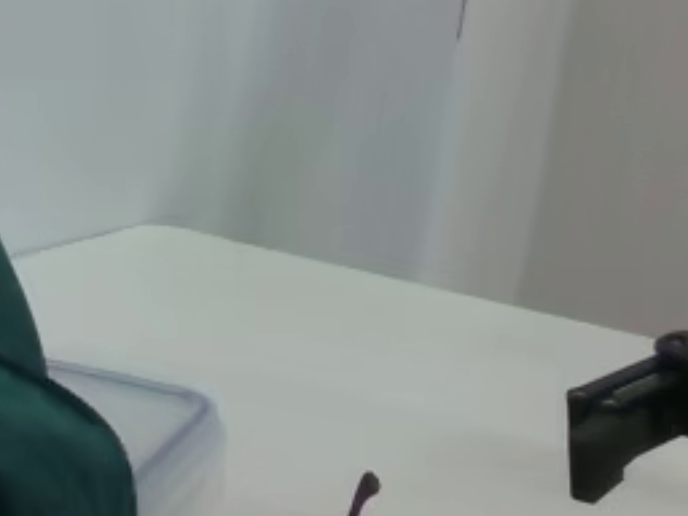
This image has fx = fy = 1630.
depth at the surface at (616, 159) - 1.69 m
deeper of the surface at (401, 159) and the surface at (151, 296) - the surface at (401, 159)
the surface at (299, 208) distance to camera - 1.25 m
the surface at (563, 243) observed depth - 1.73 m
Distance (the surface at (299, 208), the surface at (401, 159)) - 0.19 m
the surface at (315, 130) depth - 1.24 m
depth at the surface at (237, 253) - 1.01 m
